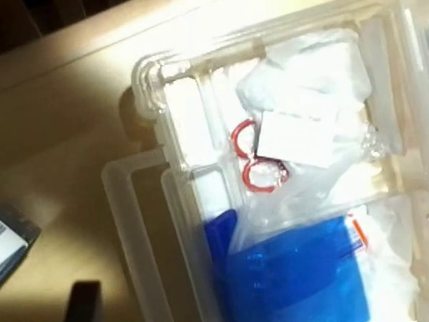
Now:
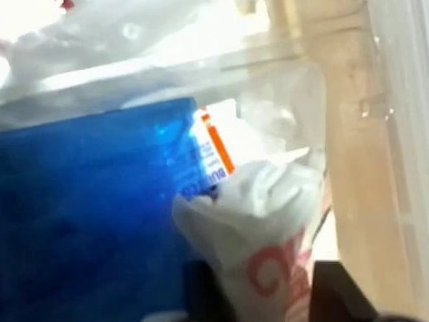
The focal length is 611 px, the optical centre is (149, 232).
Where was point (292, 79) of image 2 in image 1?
[394, 199]
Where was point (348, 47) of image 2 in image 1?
[423, 182]
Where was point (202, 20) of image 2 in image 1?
[349, 175]
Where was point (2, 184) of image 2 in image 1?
[269, 259]
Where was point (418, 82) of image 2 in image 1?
out of view
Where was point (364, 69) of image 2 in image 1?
out of view
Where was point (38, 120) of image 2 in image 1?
[281, 230]
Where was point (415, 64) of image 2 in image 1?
out of view
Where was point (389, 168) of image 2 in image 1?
out of view
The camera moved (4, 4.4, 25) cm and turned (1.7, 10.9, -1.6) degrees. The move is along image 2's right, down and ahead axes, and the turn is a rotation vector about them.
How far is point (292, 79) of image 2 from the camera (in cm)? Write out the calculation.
In image 1: (394, 199)
Lens distortion: small
With the camera's turn undone = (394, 199) rotated by (-1.7, -10.9, 1.6) degrees = (268, 223)
Shift in y = 223 − 79 = 144 px
Pixels from centre = 223 − 232 = -9 px
Depth = (focal length × move down − pixels from centre × move ahead) ÷ shift = (611 × 4.4 − (-9) × 25) ÷ 144 = (2688.4 − (-225)) ÷ 144 = 2913.4 ÷ 144 = 20.2 cm
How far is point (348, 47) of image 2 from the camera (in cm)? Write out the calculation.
In image 1: (423, 182)
Lens distortion: small
With the camera's turn undone = (423, 182) rotated by (-1.7, -10.9, 1.6) degrees = (294, 208)
Shift in y = 208 − 47 = 161 px
Pixels from centre = 208 − 232 = -24 px
Depth = (focal length × move down − pixels from centre × move ahead) ÷ shift = (611 × 4.4 − (-24) × 25) ÷ 161 = (2688.4 − (-600)) ÷ 161 = 3288.4 ÷ 161 = 20.4 cm
